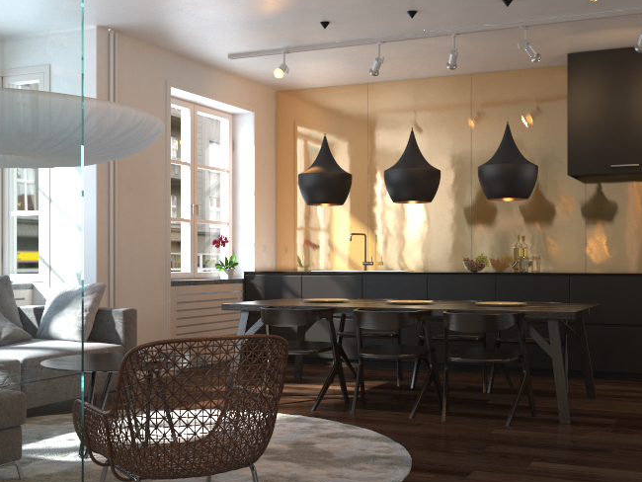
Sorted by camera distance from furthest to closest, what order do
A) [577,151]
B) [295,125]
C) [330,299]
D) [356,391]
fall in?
[295,125] → [577,151] → [330,299] → [356,391]

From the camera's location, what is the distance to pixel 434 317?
7768 millimetres

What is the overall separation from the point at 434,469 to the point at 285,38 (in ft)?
13.6

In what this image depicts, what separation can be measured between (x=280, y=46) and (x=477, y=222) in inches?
99.3

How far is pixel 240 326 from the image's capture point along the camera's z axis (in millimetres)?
6314

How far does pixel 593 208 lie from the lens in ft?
25.8

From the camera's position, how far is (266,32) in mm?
6924

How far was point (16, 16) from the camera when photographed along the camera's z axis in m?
2.47

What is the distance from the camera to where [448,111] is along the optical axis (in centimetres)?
848

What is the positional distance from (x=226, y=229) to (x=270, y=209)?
8.95 meters

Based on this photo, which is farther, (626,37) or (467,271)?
(467,271)

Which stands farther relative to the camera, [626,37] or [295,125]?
[295,125]

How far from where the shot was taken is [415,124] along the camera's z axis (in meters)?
8.63

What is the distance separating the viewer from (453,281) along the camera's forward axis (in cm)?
770

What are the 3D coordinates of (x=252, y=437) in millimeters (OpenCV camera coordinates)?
(-256, 734, 3259)

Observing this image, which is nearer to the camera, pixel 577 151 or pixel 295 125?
pixel 577 151

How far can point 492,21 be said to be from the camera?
6.57m

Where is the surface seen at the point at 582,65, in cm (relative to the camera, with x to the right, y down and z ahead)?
(224, -150, 748)

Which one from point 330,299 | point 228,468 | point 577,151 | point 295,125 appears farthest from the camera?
point 295,125

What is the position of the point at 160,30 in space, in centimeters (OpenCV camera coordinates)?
(-125, -164, 689)

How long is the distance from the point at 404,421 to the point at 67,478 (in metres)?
3.25

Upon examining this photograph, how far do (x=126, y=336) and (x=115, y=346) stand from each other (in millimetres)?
127

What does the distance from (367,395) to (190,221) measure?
9.15 feet
